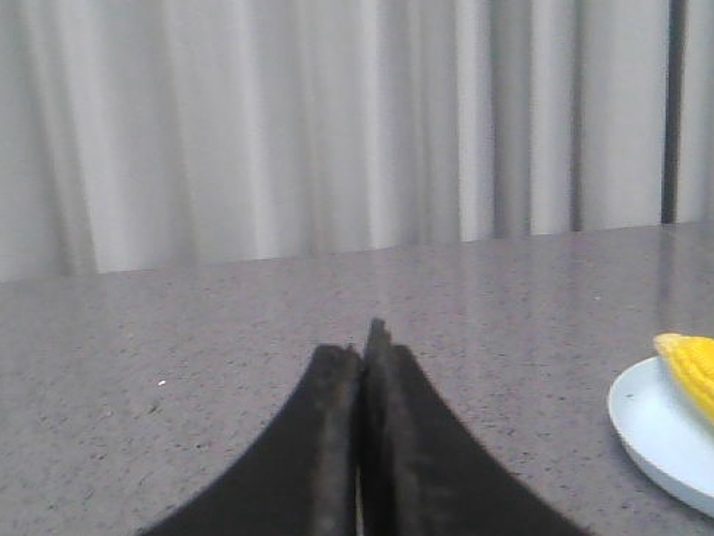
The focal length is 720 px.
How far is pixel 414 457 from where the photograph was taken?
0.083m

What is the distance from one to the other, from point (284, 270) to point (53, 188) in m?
0.269

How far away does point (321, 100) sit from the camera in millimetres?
785

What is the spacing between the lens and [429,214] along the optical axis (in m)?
0.841

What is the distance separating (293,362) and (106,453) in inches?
6.02

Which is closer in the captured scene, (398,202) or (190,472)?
(190,472)

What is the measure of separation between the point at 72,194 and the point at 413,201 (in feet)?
1.237

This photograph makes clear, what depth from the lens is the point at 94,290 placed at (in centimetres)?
74.4

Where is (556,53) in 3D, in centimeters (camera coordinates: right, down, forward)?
(22.1, -23.7, 78.2)

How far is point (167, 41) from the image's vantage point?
0.748 meters

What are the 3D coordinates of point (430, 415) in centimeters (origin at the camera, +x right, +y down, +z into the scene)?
(1.0, 1.9, 9.5)

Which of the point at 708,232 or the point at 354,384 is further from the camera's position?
the point at 708,232

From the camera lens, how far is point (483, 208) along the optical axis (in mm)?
828

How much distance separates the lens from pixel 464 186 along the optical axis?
0.820 m

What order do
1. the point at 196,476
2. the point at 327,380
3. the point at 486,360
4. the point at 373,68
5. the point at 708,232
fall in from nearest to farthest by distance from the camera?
the point at 327,380
the point at 196,476
the point at 486,360
the point at 373,68
the point at 708,232

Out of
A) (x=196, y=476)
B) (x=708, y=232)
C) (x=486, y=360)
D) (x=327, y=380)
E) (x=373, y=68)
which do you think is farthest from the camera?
(x=708, y=232)

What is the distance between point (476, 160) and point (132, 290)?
1.303ft

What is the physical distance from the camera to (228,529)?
0.221 feet

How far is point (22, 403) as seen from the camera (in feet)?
1.730

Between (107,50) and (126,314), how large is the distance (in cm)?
26.7

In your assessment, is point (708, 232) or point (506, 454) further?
point (708, 232)

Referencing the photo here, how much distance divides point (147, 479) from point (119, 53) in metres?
0.466

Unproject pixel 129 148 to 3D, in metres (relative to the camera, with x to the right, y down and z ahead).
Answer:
(-0.240, -0.126, 0.756)
